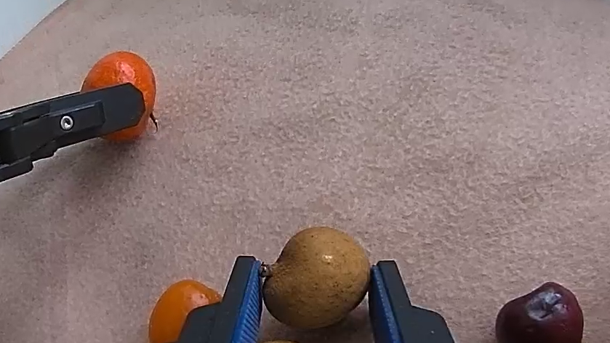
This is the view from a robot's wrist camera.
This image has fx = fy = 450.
Q1. What depth does the camera see the dark red fruit at (539, 328) at?
A: 0.095 metres B: 0.043 metres
A1. A: 0.095 metres

Q2. To pick up the brown fruit at (317, 282), how wide is it across?
A: 0.164 metres B: 0.047 metres C: 0.025 metres D: 0.088 metres
A2. C: 0.025 metres

